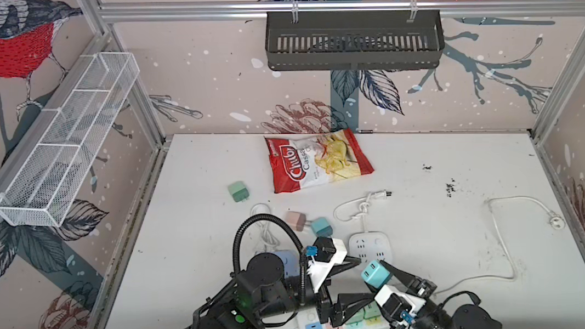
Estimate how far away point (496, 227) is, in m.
0.973
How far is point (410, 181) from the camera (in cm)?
114.2
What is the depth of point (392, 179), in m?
1.135
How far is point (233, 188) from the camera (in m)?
1.103
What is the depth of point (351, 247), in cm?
96.4
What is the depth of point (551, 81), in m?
1.131
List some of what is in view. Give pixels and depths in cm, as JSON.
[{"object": "white socket cable with plug", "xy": [347, 210], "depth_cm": 105.4}, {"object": "white power strip cable", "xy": [556, 222], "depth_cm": 100.5}, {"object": "red chips bag", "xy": [296, 162], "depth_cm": 109.9}]
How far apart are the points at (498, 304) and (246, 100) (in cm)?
86.1
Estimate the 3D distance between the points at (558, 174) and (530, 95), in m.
0.246
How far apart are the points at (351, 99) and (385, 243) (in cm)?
45.7
